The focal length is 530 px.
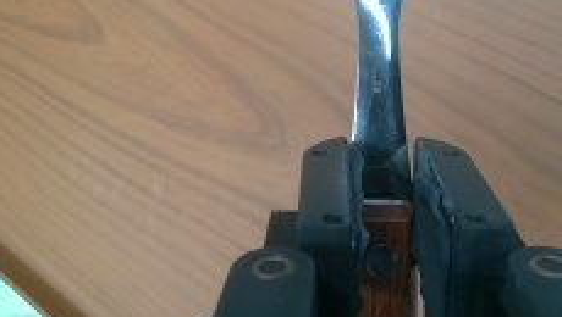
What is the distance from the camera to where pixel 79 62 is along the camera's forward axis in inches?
10.28

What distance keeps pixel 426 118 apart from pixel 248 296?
14.2 centimetres

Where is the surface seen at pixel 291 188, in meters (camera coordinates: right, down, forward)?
(0.005, 0.012, 0.213)

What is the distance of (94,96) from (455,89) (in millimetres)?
165

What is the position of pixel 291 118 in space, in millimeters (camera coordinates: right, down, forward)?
(5, -16, 215)

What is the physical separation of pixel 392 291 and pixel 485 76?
119 mm

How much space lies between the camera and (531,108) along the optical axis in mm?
176

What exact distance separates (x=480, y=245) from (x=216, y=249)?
0.163 meters

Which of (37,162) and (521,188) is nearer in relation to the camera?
(521,188)

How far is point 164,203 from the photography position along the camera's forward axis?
0.778ft

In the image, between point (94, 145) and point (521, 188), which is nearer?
point (521, 188)

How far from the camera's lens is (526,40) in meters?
0.178

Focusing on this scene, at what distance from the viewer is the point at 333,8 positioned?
8.25 inches

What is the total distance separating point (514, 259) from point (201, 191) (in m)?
0.173

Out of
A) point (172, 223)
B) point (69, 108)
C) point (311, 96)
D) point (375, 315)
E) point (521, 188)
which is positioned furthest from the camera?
point (69, 108)

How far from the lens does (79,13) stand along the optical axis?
0.263m

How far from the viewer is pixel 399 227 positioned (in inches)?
3.62

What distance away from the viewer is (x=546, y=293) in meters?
0.062

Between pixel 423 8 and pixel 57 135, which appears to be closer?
pixel 423 8

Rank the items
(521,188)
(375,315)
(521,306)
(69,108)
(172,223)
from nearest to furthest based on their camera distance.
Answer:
(521,306)
(375,315)
(521,188)
(172,223)
(69,108)

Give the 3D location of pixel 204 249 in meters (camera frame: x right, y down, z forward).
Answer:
(-0.031, 0.038, 0.228)

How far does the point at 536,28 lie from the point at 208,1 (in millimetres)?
135

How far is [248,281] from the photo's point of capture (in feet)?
0.226
